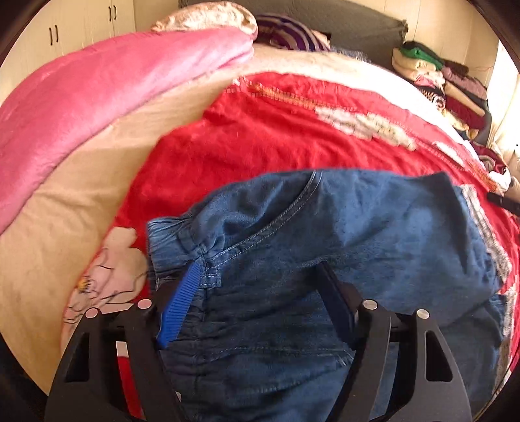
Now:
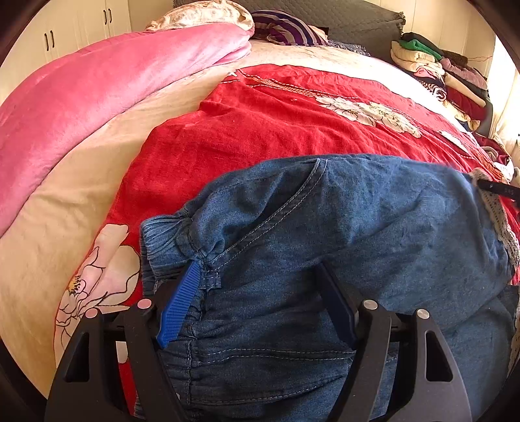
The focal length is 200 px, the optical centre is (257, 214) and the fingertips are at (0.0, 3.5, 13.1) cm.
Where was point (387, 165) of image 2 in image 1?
[376, 180]
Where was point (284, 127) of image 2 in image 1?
[284, 141]
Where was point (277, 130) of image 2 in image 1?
[277, 144]
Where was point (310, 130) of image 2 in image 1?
[308, 144]
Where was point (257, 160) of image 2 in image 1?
[259, 172]
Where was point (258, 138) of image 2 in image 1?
[260, 152]
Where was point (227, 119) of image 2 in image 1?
[231, 132]
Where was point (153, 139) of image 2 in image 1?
[161, 148]
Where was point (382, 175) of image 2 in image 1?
[372, 189]
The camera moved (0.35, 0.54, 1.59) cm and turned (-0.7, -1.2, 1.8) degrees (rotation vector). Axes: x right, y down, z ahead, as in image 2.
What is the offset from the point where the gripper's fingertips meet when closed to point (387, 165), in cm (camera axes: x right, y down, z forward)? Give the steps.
Match in image 1: (376, 180)
Lens distortion: too large to triangulate
Estimated depth ~ 14.6 cm
Right of the camera ~ 11.5 cm
Down from the camera ~ -4.3 cm
Offset = (right, down, depth) - fingertips = (11.5, -4.3, 14.6) - (0.0, 3.5, 13.1) = (11.5, -7.8, 1.5) cm
Between the fingers? no
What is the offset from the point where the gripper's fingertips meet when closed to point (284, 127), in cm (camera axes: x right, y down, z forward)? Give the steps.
Match in image 1: (284, 141)
Lens distortion: too large to triangulate
Estimated depth ~ 18.3 cm
Right of the camera ~ 2.6 cm
Down from the camera ~ -8.6 cm
Offset = (right, down, depth) - fingertips = (2.6, -8.6, 18.3) - (0.0, 3.5, 13.1) = (2.6, -12.1, 5.2) cm
Between the fingers? no
